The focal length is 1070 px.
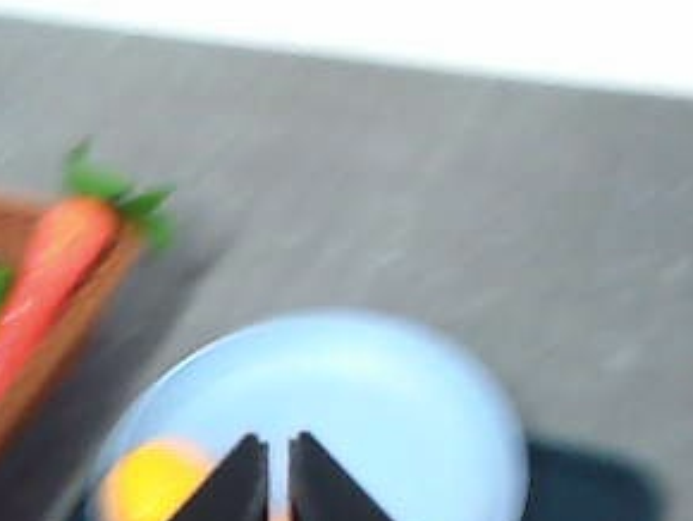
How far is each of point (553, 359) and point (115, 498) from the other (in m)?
0.25

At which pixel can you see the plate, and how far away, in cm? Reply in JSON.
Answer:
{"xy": [409, 428], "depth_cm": 55.9}

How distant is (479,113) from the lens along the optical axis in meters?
0.79

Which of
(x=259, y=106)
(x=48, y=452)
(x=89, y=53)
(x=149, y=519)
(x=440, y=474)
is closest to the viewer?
(x=149, y=519)

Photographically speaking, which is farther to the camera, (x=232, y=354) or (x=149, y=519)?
(x=232, y=354)

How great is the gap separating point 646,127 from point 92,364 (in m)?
0.41

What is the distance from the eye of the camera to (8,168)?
78.5cm

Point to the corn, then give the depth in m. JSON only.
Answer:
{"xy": [151, 488], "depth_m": 0.491}

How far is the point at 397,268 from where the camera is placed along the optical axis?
67.0 cm

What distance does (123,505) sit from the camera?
0.49 m

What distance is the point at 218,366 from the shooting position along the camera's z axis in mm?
583

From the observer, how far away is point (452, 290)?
2.145ft

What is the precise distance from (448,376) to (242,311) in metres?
0.15

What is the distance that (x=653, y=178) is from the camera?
721mm

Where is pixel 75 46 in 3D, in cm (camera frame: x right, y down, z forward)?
(-23.7, -18.7, 92.1)

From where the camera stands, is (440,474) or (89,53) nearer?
(440,474)

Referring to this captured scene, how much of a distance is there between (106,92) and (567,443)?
48.6 cm

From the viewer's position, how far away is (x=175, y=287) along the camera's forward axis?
2.197ft

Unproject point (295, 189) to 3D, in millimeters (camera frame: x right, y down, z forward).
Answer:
(-35, -49, 741)
